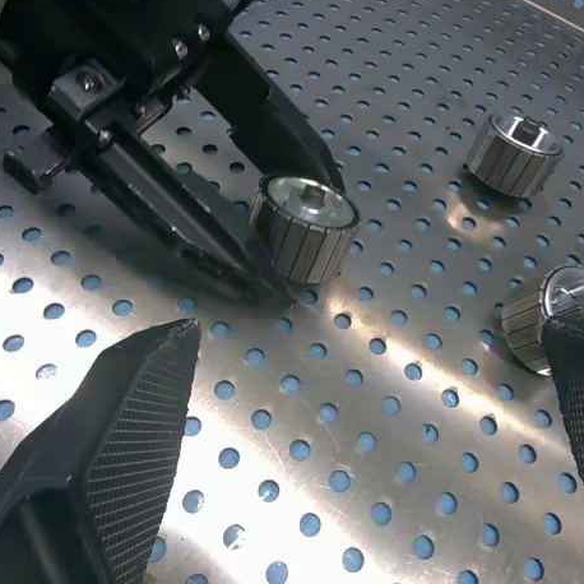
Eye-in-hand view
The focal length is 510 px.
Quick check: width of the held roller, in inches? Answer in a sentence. A gripper closing on the held roller needs an opening of about 1.5 inches.
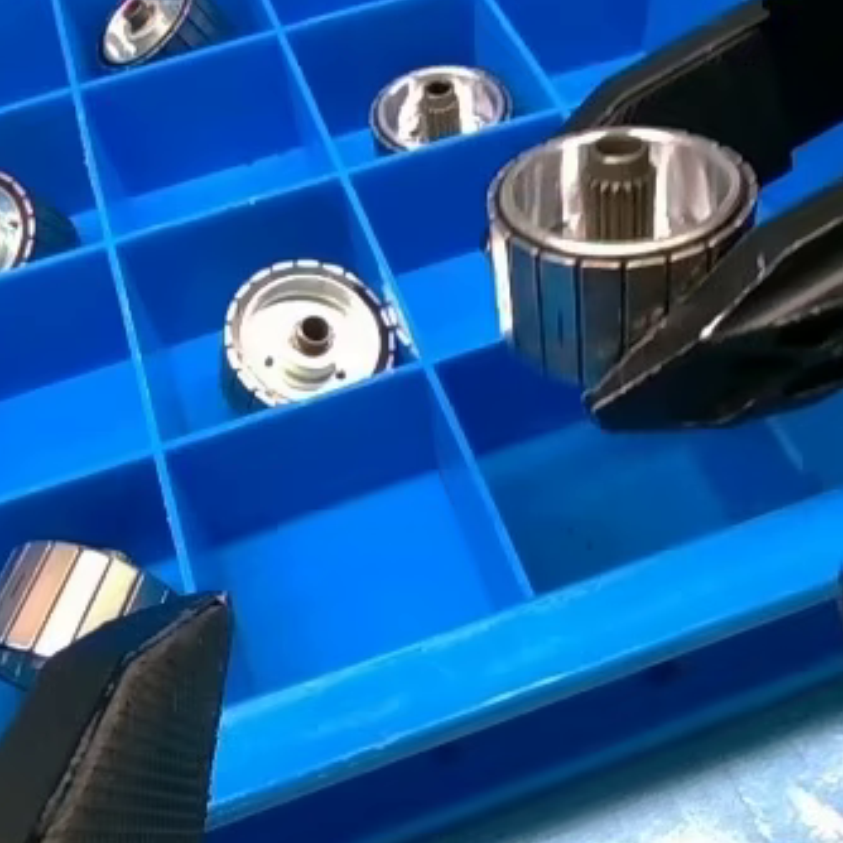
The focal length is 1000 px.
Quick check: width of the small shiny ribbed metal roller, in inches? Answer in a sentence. A gripper closing on the small shiny ribbed metal roller needs an opening of about 1.6 inches.
